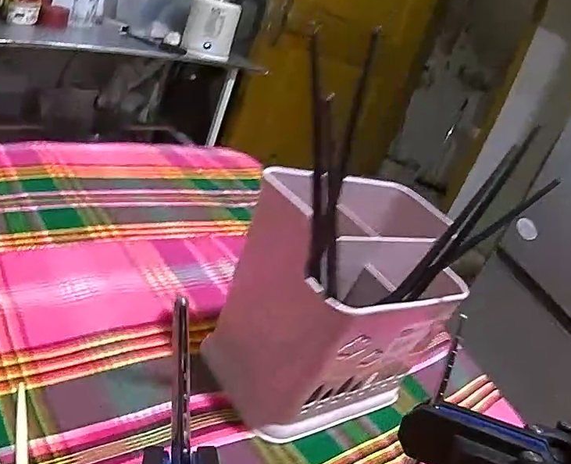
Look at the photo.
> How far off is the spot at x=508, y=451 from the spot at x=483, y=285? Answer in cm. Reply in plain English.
Straight-line distance, the spot at x=483, y=285 to the spot at x=508, y=451: 118.9 centimetres.
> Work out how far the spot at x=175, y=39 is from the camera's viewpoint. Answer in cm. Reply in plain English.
The photo places the spot at x=175, y=39 at a depth of 133.9 centimetres.
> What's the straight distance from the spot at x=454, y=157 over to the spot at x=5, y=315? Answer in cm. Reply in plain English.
The estimated distance from the spot at x=5, y=315 to the spot at x=454, y=157 is 410.8 centimetres.
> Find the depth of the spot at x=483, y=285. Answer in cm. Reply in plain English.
The distance between the lens and the spot at x=483, y=285 is 122.7 centimetres.
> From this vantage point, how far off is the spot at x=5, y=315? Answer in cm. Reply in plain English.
Relative to the camera, the spot at x=5, y=315 sits at a depth of 27.8 centimetres.
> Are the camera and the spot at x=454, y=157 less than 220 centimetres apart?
nope
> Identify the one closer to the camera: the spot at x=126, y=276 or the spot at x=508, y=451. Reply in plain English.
The nearer to the camera, of the spot at x=126, y=276 and the spot at x=508, y=451, is the spot at x=508, y=451.
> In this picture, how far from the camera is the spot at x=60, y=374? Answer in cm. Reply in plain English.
The photo places the spot at x=60, y=374 at a depth of 26.0 centimetres.
